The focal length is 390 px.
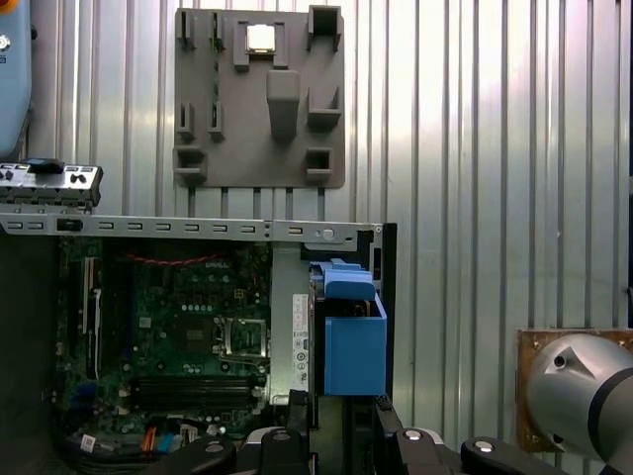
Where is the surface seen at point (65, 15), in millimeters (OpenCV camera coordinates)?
(-303, -273, 466)

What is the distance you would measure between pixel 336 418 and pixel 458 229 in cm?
41.3

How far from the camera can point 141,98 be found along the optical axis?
0.472 meters

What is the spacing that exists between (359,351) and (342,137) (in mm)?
396

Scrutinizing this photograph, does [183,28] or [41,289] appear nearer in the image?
[41,289]

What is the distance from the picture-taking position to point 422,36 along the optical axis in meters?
0.501

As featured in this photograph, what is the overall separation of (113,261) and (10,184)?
11.4 centimetres

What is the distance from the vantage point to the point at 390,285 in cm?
32.2

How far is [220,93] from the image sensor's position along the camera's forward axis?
1.544ft

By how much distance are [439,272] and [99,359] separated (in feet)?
1.299

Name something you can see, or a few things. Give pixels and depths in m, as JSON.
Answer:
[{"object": "table", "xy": [475, 149], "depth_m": 0.503}]

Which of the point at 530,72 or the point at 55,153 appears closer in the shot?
the point at 55,153

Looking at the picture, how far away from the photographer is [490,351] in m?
0.500

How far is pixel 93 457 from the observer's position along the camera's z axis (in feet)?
1.251

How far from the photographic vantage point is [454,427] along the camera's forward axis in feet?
1.631

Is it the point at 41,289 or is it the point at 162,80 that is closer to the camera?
the point at 41,289

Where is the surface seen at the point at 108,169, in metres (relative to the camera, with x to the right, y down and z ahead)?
(-0.252, -0.087, 0.469)

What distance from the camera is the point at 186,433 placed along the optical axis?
43.3 cm
